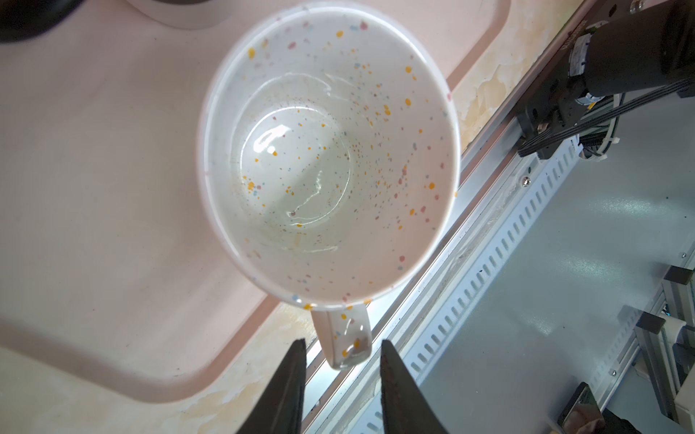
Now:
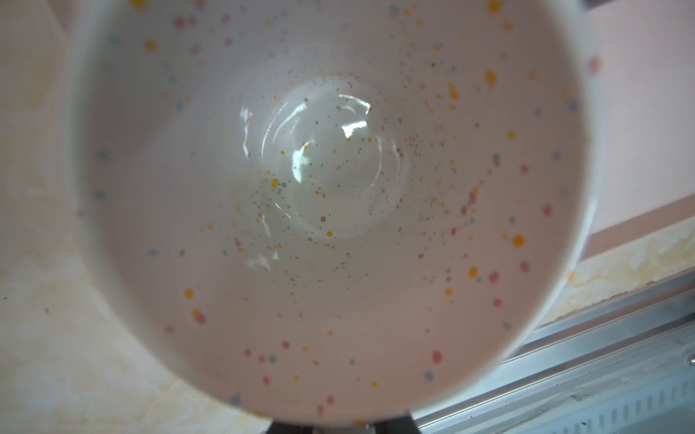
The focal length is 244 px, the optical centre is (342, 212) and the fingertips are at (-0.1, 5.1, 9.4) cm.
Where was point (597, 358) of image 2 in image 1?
[467, 217]
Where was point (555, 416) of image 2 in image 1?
[457, 280]
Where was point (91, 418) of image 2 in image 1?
out of view
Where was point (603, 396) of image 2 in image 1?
[480, 247]
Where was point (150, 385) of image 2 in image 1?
out of view
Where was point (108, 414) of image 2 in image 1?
out of view
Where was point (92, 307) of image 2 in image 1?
out of view
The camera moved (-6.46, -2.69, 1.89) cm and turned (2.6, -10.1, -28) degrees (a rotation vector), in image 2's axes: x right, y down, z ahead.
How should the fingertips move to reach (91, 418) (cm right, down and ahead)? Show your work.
In image 1: out of view, so can't triangulate
Depth ~ 15.8 cm
Right of the camera ~ -16.3 cm
Down from the camera ~ 12.5 cm
Offset = (right, down, depth) - fingertips = (-16.3, 12.5, 15.8) - (-0.1, 5.1, 9.4) = (-16.2, 7.4, 6.4) cm
Between the fingers? no
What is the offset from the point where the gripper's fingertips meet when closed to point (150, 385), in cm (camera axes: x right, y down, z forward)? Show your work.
In image 1: out of view, so can't triangulate
Depth ~ 15.7 cm
Right of the camera ~ -12.4 cm
Down from the camera ~ 10.5 cm
Offset = (right, down, depth) - fingertips = (-12.4, 10.5, 15.7) - (-0.1, 5.1, 9.4) = (-12.3, 5.4, 6.3) cm
Between the fingers? no
